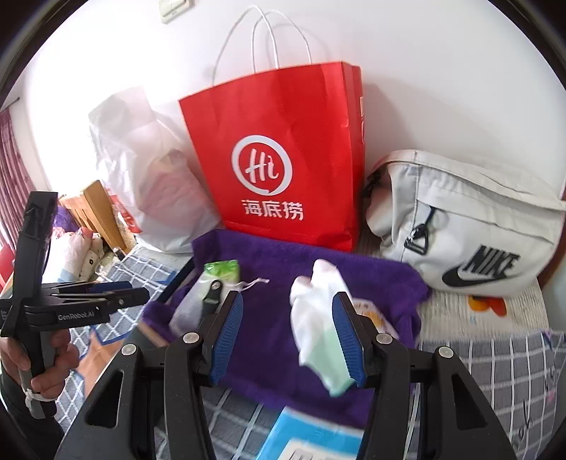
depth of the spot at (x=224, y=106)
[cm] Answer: 22.1 centimetres
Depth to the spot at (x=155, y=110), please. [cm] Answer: 36.6 centimetres
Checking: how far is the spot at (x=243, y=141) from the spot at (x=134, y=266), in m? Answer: 0.361 metres
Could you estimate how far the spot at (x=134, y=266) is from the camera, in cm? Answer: 38.8 centimetres
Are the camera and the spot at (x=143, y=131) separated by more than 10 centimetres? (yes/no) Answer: yes
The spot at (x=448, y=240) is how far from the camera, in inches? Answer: 8.3 inches
